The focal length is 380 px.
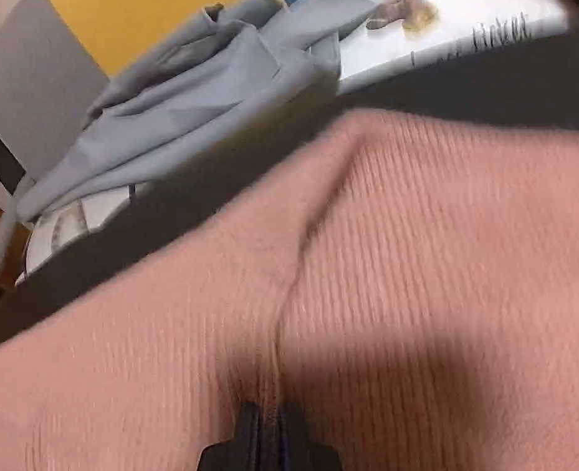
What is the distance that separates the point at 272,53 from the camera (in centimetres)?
52.7

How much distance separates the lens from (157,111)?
0.600m

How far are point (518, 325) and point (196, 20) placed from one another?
62.5 centimetres

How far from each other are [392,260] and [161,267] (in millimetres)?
127

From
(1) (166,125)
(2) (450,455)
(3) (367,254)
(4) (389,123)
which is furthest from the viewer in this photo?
(1) (166,125)

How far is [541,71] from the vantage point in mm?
181

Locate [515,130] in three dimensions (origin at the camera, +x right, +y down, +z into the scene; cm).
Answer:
(11.2, -5.7, 16.3)

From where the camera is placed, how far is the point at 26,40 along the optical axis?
2.088ft

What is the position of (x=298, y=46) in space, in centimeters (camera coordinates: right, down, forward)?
(1.5, -26.7, 49.1)

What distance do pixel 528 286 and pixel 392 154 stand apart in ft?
0.293

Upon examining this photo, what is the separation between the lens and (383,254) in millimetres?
147

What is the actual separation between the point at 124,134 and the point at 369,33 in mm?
425

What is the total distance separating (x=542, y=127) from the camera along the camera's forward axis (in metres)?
0.158

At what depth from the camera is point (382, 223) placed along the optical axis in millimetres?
156

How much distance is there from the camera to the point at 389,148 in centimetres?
18.0

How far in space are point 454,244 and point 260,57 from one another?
1.656ft

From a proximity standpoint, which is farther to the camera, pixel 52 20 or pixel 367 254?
pixel 52 20

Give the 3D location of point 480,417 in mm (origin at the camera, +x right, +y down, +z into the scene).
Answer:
(59, 52, 95)

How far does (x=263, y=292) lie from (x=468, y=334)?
8.4cm

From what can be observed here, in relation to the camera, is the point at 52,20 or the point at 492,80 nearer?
the point at 492,80

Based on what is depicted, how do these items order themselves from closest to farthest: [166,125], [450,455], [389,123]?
[450,455]
[389,123]
[166,125]

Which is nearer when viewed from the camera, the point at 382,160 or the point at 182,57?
the point at 382,160

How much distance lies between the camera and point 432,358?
114mm
